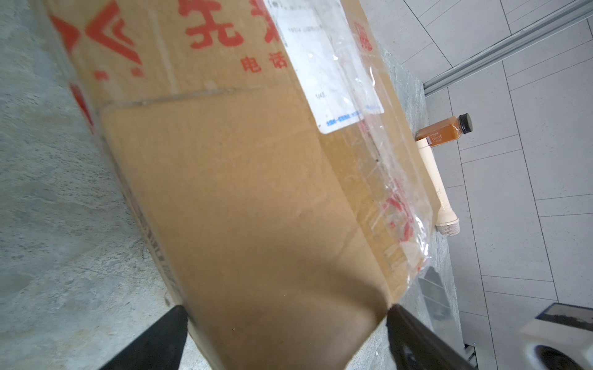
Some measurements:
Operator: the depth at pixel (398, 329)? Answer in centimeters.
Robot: 8 centimeters
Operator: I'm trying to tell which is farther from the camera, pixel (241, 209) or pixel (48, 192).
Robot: Pixel (48, 192)
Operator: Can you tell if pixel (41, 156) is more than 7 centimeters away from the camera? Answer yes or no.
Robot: Yes
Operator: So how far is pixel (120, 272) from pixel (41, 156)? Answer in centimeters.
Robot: 9 centimeters
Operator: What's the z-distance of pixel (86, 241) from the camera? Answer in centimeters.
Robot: 15 centimeters
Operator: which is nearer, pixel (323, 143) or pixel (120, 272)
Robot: Pixel (323, 143)
